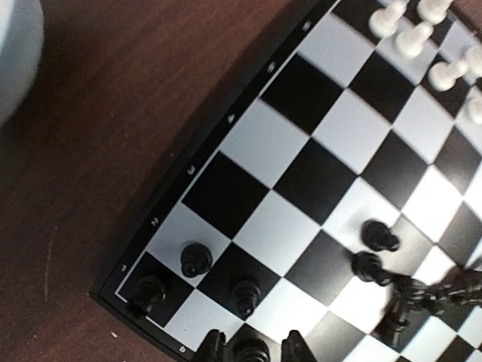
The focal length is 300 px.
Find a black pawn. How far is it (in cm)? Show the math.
Position in the image: (195, 255)
Endpoints: (195, 243), (198, 274)
Span in the image = √((198 − 195)² + (274 − 243)²) = 31 px
Actual span ≈ 1.5 cm
Distance from the camera = focal length × actual span / span in the image = 300 × 1.5 / 31 = 14.5 cm
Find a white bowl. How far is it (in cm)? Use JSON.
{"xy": [7, 76], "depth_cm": 10.6}
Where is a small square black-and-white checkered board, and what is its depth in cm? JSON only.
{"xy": [346, 140], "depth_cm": 14.4}
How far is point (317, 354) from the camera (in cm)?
14.8
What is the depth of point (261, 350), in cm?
14.4
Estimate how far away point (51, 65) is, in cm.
15.6
